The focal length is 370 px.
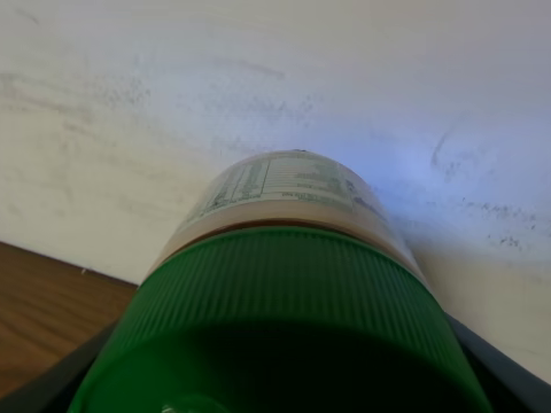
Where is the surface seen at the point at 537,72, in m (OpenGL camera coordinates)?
(0.079, 0.040, -0.111)

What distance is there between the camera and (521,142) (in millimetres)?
127

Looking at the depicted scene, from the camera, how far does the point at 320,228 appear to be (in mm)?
75

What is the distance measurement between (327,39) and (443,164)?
6.4 cm

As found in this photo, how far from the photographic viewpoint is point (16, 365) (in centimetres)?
22.9

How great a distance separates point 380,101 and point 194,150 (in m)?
0.086

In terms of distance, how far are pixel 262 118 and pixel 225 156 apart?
1.11 inches

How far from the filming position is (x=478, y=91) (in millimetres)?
120

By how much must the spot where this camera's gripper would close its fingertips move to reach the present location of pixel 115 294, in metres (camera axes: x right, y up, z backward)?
(-0.116, -0.029, -0.174)

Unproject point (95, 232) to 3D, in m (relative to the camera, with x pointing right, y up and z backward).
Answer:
(-0.116, -0.017, -0.239)

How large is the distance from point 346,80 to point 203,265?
0.094m

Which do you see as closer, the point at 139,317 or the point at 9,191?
the point at 139,317

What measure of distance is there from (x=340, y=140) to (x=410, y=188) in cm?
3.5

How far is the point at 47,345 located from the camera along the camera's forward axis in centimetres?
24.0

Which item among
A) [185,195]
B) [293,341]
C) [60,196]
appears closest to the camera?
[293,341]

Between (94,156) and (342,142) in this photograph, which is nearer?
(342,142)

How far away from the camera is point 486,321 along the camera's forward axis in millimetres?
187

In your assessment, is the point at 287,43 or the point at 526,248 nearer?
the point at 287,43

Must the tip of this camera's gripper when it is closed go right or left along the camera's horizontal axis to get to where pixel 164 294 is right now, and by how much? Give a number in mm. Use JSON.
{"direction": "left", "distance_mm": 18}

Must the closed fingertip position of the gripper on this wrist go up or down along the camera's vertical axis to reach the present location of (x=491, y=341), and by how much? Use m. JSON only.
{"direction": "down", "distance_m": 0.037}

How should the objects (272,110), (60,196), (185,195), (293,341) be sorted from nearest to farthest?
(293,341)
(272,110)
(185,195)
(60,196)

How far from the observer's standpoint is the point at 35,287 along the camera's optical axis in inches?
10.55

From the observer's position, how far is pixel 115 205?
0.216 metres

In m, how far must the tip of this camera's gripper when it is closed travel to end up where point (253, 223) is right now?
0.037

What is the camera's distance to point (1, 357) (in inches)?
9.13

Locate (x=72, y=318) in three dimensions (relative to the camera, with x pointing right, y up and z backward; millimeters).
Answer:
(-139, -77, -254)
